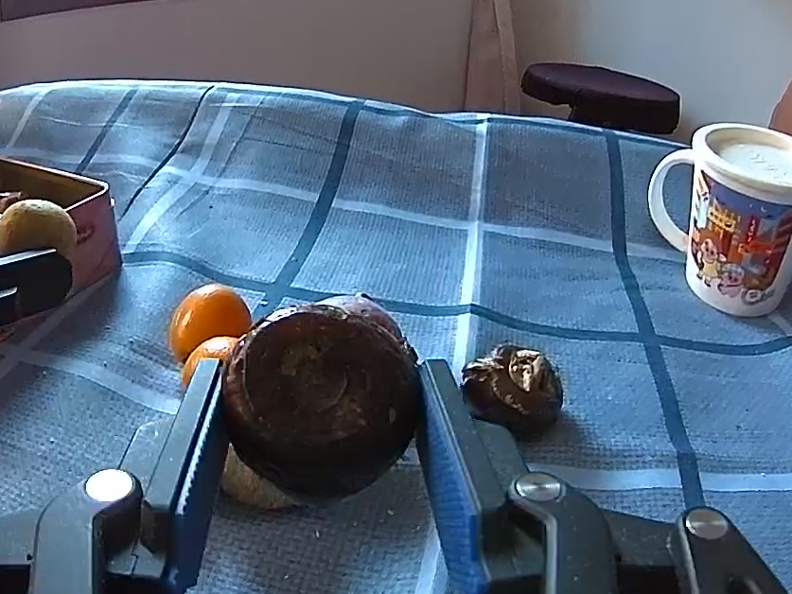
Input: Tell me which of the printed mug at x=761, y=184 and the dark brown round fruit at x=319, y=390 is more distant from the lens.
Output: printed mug
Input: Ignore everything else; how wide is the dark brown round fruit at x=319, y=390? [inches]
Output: 1.5
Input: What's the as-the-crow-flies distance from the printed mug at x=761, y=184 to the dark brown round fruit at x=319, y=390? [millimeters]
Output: 284
